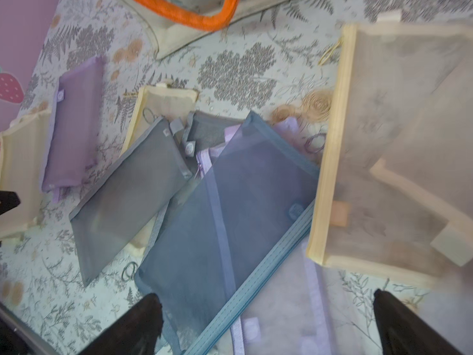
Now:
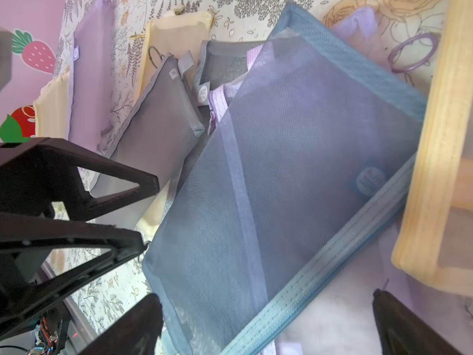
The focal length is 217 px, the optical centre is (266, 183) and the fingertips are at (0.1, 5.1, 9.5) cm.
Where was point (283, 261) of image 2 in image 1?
[245, 262]
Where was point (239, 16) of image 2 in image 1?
[217, 98]
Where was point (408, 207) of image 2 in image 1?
[312, 224]
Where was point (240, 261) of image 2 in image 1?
[216, 265]
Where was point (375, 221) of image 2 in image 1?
[298, 233]
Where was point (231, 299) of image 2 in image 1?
[209, 293]
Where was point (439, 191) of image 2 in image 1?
[324, 216]
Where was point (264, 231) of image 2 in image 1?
[234, 243]
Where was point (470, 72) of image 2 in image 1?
[336, 159]
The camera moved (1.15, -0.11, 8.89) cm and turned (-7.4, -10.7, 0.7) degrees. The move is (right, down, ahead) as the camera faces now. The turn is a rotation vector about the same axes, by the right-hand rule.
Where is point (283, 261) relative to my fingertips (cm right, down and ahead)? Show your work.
In image 1: (245, 262)
Lens distortion: small
Without the rotation = (245, 262) rotated by (7.4, 10.7, -0.7) degrees = (286, 231)
Parallax in y = 231 − 261 = -30 px
Pixels from centre = 231 − 183 = 48 px
Depth = (focal length × move down − pixels from centre × move ahead) ÷ parallax = (217 × (-0.11) − 48 × 8.89) ÷ (-30) = (-23.87 − 426.72) ÷ (-30) = -450.59 ÷ (-30) = 15.0 cm
Right of the camera ≈ 1.2 cm
Down from the camera ≈ 5.0 cm
Offset = (right, down, depth) − fingertips = (1.2, 5.0, 15.0) − (0.1, 5.1, 9.5) = (1.1, -0.1, 5.5) cm
If I closed now, would that point be between the fingertips? no
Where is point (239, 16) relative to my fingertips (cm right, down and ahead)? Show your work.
In image 1: (217, 98)
Lens distortion: small
Without the rotation = (217, 98) rotated by (7.4, 10.7, -0.7) degrees = (255, 67)
Parallax in y = 67 − 16 = 51 px
Pixels from centre = 67 − 183 = -116 px
Depth = (focal length × move down − pixels from centre × move ahead) ÷ parallax = (217 × (-0.11) − (-116) × 8.89) ÷ 51 = (-23.87 − (-1031.24)) ÷ 51 = 1007.37 ÷ 51 = 19.8 cm
Right of the camera ≈ -2.5 cm
Down from the camera ≈ -14.3 cm
Offset = (right, down, depth) − fingertips = (-2.5, -14.3, 19.8) − (0.1, 5.1, 9.5) = (-2.6, -19.4, 10.3) cm
If I closed now, would that point be between the fingertips? no
